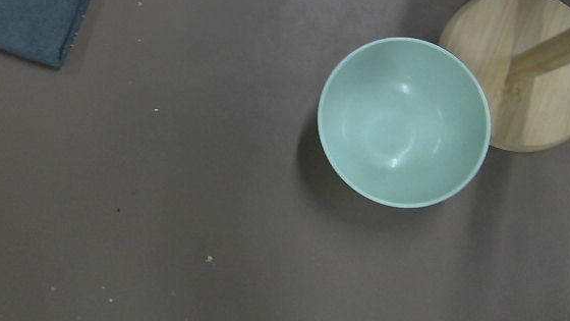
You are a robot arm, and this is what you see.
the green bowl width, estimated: 13.4 centimeters
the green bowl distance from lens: 41.2 centimeters
